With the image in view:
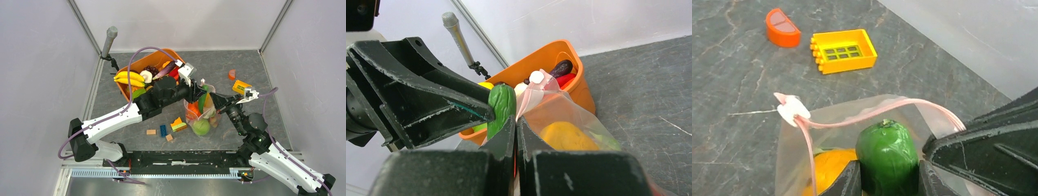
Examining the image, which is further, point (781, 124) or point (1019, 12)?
point (1019, 12)

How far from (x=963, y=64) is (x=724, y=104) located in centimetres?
45.8

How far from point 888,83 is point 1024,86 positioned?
11.76 inches

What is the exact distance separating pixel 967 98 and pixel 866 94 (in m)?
0.205

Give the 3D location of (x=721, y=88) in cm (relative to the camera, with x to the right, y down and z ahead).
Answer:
(-21.5, -1.3, 50.3)

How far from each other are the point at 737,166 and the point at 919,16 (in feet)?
1.565

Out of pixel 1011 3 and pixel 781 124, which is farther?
pixel 1011 3

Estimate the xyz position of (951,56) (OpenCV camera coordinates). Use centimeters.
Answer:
(18.4, -8.8, 66.8)

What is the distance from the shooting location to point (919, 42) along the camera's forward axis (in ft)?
2.193

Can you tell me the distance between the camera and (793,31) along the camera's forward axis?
21.97 inches

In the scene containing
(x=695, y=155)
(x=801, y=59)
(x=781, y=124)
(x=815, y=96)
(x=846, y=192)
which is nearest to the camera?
(x=846, y=192)

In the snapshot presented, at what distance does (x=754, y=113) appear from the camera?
1.613 feet

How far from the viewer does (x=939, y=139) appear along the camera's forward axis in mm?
162

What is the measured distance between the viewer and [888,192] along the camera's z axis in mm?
136

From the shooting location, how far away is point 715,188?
41.8 centimetres

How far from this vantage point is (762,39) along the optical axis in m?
0.574

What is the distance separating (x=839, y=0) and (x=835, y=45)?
0.134 m

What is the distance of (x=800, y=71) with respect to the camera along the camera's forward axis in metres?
0.555

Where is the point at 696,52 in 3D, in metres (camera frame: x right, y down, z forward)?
(-0.261, -0.070, 0.529)

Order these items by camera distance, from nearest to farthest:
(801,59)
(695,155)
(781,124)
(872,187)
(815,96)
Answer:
1. (872,187)
2. (695,155)
3. (781,124)
4. (815,96)
5. (801,59)

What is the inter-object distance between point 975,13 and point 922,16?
0.120 m

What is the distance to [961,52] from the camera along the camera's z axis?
2.232 ft

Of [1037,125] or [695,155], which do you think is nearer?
[1037,125]
